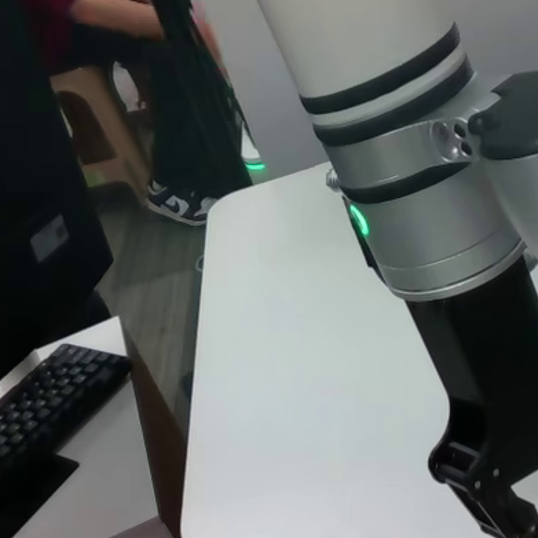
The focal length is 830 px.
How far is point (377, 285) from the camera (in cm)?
58.3
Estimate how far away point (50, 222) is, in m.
0.83
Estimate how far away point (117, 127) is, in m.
2.33
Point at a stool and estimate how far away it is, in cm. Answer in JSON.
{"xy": [112, 157], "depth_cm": 244.5}
